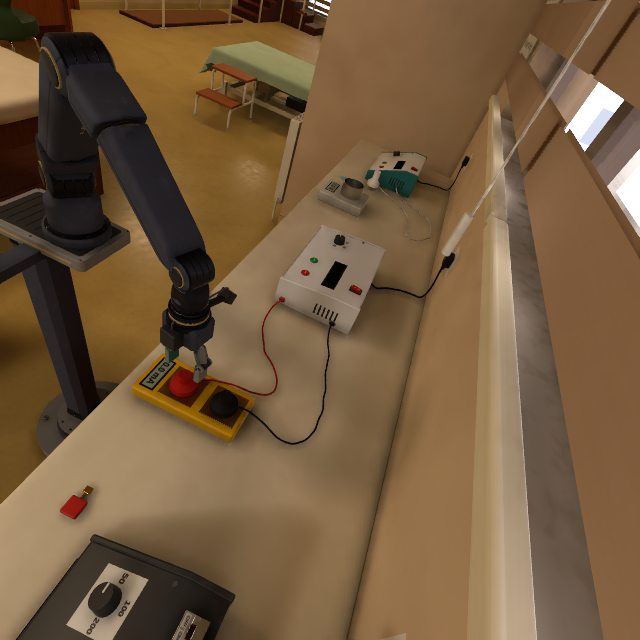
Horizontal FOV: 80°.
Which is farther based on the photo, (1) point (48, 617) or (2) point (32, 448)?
(2) point (32, 448)

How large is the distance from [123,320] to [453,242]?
1744 millimetres

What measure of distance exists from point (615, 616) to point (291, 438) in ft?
2.163

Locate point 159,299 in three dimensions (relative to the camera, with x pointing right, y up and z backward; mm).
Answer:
(-881, 113, -2088)

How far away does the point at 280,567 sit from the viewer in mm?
620

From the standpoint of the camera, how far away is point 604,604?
165mm

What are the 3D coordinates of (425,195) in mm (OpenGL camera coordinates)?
(516, 609, -1859)

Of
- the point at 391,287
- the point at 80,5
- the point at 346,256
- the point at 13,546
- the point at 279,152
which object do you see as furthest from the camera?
the point at 80,5

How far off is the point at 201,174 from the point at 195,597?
317.1cm

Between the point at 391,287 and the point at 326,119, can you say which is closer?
the point at 391,287

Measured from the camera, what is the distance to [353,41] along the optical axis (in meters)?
2.059

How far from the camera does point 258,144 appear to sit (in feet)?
12.592

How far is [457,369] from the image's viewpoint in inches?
26.04

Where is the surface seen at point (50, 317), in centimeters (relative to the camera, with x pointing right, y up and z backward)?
(-74.0, 0.7, -104.3)

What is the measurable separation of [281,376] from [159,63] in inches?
209.30

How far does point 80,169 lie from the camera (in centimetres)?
71.4

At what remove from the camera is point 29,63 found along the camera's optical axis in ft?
6.871

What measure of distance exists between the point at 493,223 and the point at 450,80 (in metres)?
1.845

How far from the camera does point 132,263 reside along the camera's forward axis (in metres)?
2.216

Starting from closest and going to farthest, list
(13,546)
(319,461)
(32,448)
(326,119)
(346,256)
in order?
(13,546) < (319,461) < (346,256) < (32,448) < (326,119)

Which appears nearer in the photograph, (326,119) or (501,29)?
(501,29)

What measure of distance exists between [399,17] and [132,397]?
2205 mm

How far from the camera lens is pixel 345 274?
105.5cm
